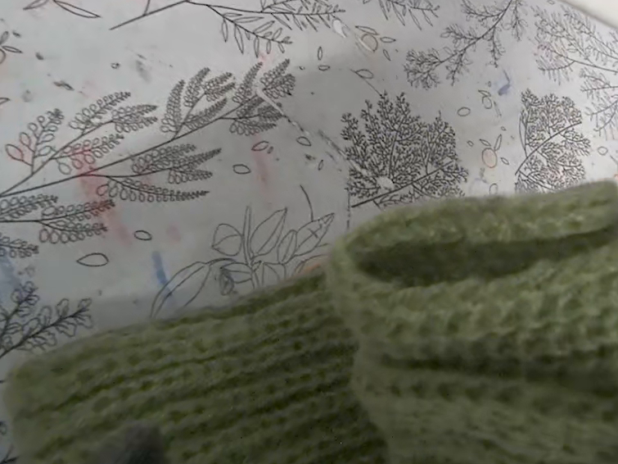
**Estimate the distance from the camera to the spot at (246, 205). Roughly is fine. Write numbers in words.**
Nineteen centimetres

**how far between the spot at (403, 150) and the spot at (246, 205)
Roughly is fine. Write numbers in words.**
Seven centimetres

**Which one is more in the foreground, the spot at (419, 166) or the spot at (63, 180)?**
The spot at (63, 180)

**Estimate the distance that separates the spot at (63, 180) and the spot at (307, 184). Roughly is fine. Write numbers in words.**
Seven centimetres

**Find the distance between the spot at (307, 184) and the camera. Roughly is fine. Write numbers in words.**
Twenty centimetres

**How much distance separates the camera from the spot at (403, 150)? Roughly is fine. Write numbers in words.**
Twenty-two centimetres

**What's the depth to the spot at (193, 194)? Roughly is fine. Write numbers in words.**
Eighteen centimetres

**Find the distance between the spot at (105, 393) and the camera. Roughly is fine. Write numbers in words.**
Fourteen centimetres

